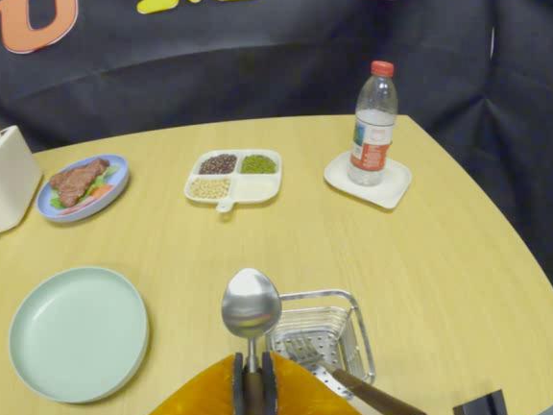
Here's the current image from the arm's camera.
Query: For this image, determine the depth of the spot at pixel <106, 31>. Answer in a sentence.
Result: The camera's distance to the spot at pixel <106, 31> comes out to 62.8 cm.
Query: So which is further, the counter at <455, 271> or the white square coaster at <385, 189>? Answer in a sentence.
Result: Of the counter at <455, 271> and the white square coaster at <385, 189>, the one with the larger depth is the white square coaster.
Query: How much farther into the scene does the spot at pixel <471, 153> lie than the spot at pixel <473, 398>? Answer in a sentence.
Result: The camera's distance to the spot at pixel <471, 153> is greater than its distance to the spot at pixel <473, 398> by 69.2 cm.
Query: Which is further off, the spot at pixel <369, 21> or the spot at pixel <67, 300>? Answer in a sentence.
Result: Out of the spot at pixel <369, 21> and the spot at pixel <67, 300>, the one further from the camera is the spot at pixel <369, 21>.
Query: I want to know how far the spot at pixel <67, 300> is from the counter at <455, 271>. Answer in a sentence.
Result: The distance from the spot at pixel <67, 300> to the counter at <455, 271> is 51.1 cm.
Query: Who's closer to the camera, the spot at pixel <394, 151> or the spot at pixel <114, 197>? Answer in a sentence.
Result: Between the spot at pixel <114, 197> and the spot at pixel <394, 151>, the nearer to the camera turns out to be the spot at pixel <114, 197>.
